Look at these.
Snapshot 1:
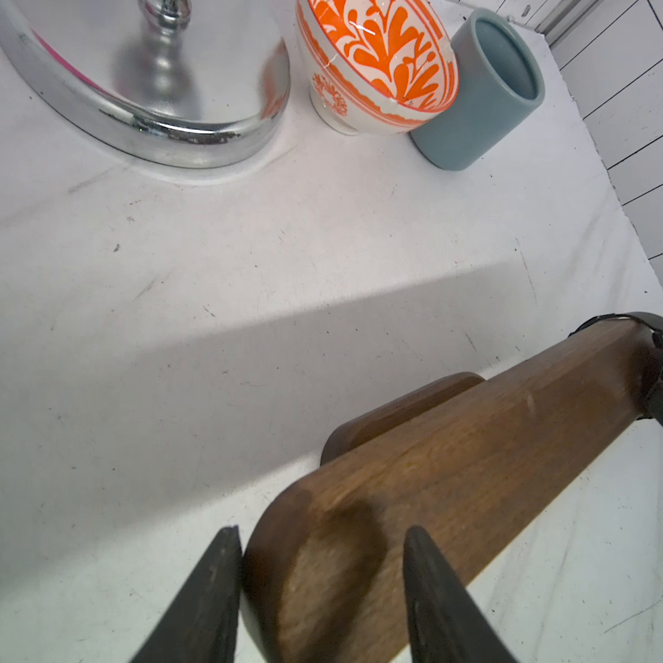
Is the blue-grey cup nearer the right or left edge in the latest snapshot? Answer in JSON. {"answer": "right"}
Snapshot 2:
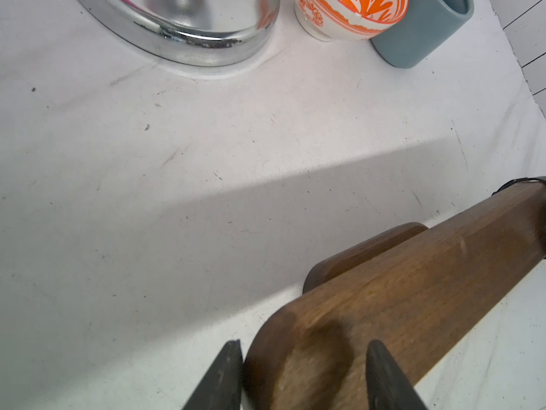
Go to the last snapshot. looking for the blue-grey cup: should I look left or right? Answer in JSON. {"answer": "right"}
